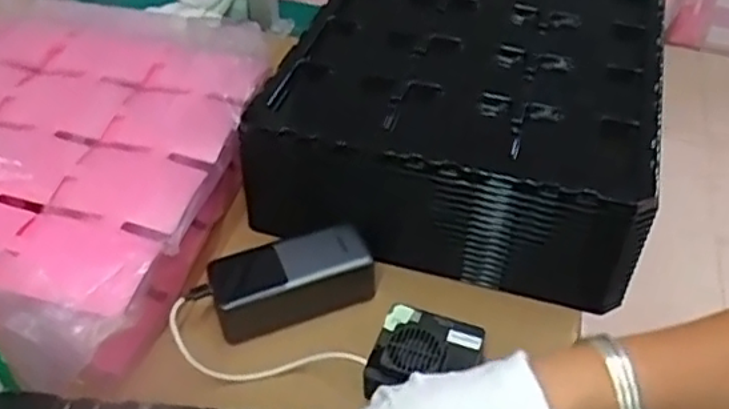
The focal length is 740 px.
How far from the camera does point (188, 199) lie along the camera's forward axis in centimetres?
61.1

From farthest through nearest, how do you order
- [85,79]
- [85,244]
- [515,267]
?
[85,79], [515,267], [85,244]

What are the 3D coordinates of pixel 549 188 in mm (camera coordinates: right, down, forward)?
(141, -12, 563)

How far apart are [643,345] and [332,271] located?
262 mm

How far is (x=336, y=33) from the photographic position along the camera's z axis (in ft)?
2.38

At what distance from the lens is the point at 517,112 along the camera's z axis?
2.119ft

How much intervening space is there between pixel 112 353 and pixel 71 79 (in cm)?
25.9

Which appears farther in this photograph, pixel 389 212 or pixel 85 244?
pixel 389 212

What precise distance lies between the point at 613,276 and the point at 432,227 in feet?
0.50

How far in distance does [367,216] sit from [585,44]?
0.28 m

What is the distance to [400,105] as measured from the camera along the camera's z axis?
64.8cm

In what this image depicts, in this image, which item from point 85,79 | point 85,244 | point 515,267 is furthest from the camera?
point 85,79

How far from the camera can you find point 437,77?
0.68 m

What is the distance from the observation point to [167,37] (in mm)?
738

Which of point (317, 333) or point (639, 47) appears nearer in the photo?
point (317, 333)

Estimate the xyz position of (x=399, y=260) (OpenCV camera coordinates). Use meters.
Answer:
(0.031, 0.049, 0.663)

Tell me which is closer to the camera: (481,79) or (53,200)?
(53,200)

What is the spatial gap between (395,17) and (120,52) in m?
0.27

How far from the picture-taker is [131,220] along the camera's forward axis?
1.923 ft

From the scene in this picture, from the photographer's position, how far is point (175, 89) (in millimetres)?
687

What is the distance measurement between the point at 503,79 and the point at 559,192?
0.505 feet

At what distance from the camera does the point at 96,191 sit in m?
0.60

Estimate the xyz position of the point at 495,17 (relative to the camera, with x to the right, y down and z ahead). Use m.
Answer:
(0.134, -0.192, 0.752)
